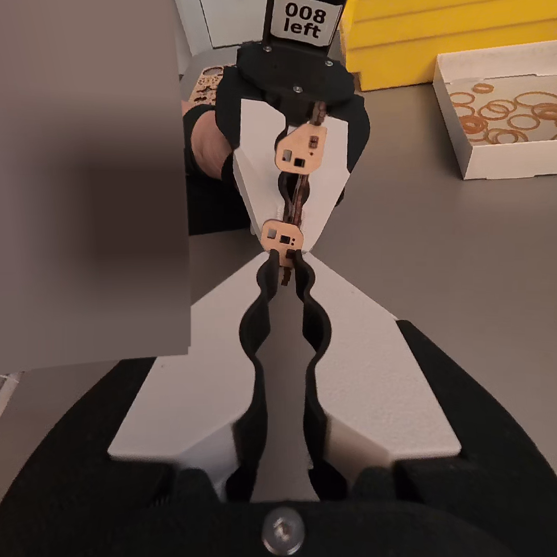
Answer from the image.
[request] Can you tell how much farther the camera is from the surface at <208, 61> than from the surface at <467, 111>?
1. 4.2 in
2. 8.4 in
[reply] 2
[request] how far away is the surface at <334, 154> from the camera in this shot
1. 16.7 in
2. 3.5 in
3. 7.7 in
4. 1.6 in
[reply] 3
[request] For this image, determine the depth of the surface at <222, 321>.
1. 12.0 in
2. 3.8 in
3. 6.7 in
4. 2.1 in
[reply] 2
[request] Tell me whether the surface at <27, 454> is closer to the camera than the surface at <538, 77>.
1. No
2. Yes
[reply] 2
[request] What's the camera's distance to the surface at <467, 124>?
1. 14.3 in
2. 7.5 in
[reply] 1
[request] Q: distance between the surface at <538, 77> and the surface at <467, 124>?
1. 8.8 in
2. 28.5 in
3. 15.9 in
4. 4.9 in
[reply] 4
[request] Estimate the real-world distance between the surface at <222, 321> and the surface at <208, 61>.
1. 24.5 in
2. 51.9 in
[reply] 1
